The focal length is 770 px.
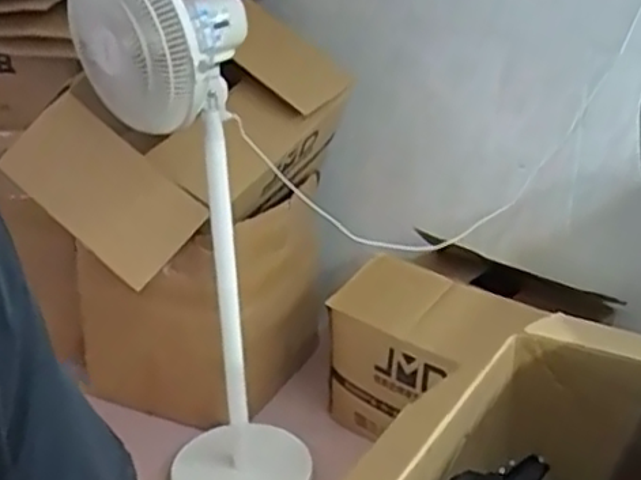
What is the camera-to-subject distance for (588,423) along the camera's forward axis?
0.927m

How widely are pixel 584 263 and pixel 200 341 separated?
0.871m

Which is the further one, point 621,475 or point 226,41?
point 226,41

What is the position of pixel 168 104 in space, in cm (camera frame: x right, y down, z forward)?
(-23.0, -20.5, 116.1)

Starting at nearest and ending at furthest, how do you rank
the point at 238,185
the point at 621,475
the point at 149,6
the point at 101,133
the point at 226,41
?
the point at 621,475 < the point at 149,6 < the point at 226,41 < the point at 238,185 < the point at 101,133

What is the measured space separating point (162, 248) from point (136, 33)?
56.5 cm

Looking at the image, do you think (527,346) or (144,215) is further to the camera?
(144,215)

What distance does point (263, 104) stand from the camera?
1.666 metres

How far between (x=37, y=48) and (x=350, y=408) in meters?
1.021

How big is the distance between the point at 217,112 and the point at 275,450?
0.718 m

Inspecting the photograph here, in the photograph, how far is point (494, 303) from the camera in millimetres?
1624

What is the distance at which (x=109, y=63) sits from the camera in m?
1.210

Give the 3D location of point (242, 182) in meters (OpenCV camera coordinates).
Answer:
(-0.145, -0.107, 1.437)

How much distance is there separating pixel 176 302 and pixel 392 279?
0.549 m

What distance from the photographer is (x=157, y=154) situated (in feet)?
4.910

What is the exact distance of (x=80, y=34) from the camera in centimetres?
123.4

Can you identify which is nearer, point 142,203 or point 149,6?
point 149,6

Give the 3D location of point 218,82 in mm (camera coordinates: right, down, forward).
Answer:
(-167, -258, 1255)

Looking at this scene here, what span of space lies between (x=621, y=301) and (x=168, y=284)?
0.997 m

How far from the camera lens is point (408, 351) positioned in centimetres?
154.6

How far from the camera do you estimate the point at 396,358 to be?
1574 millimetres

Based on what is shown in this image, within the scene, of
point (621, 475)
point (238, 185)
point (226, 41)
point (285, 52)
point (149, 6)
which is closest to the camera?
point (621, 475)

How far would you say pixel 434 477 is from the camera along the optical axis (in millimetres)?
809
